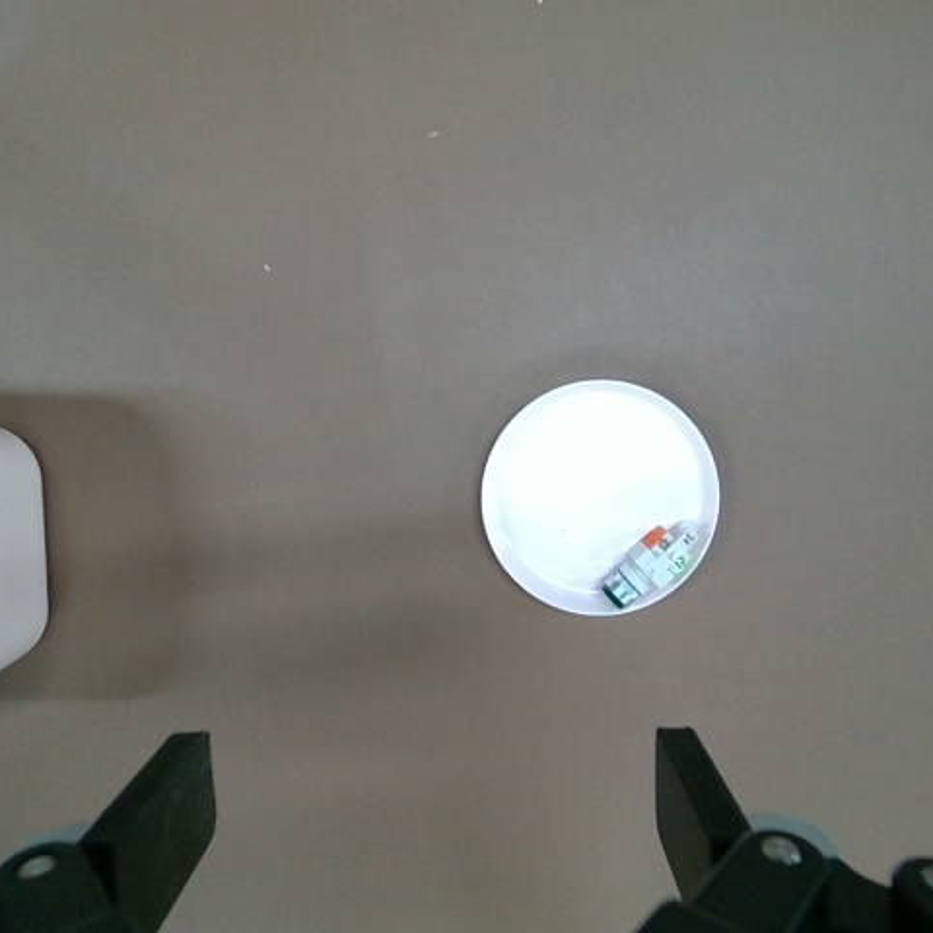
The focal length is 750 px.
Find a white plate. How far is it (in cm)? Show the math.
Position in the image: (599, 465)
Opposite edges: (483, 498), (718, 498)
Span in pixels = 718 - 483 = 235 px
Physical span ≈ 18.4 cm
Depth = focal length × physical span / span in pixels = 750 × 18.4 / 235 = 58.7 cm
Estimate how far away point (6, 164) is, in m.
0.597
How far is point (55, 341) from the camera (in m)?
0.609
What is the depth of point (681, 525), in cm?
59.8
